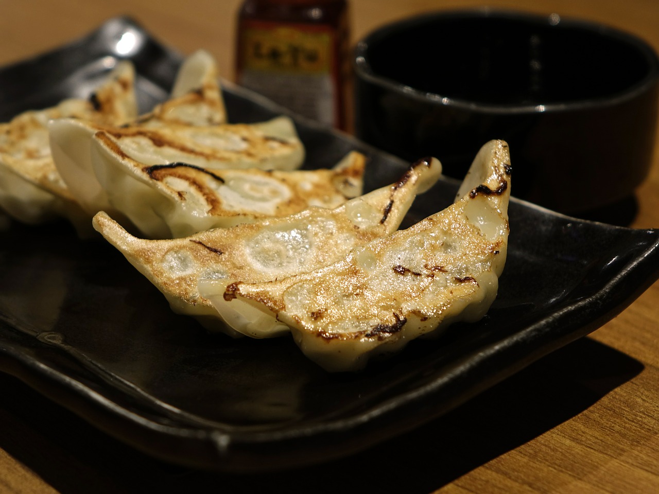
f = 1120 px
the bottle label located at 291,66 width (real):
33 mm
the bottle label located at 291,66 z-depth:
401 mm
direct distance the bottle label located at 291,66–the gyoza dumpling located at 265,243:
132 mm
